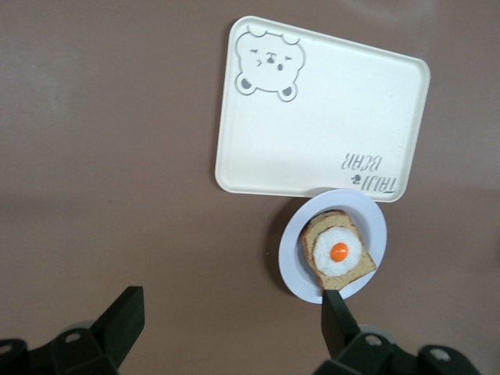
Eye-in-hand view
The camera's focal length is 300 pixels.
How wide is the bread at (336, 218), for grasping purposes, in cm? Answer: I'd estimate 10.8 centimetres.
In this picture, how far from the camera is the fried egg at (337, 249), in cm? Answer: It's roughly 53.2 centimetres from the lens.
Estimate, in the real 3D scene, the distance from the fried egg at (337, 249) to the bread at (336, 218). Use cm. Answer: Approximately 5.5 centimetres.
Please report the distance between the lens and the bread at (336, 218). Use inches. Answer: Somewhere near 21.1 inches.
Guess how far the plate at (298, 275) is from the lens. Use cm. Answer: The depth is 54.3 centimetres.
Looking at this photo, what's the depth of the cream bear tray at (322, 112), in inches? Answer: Somewhere near 20.4 inches.
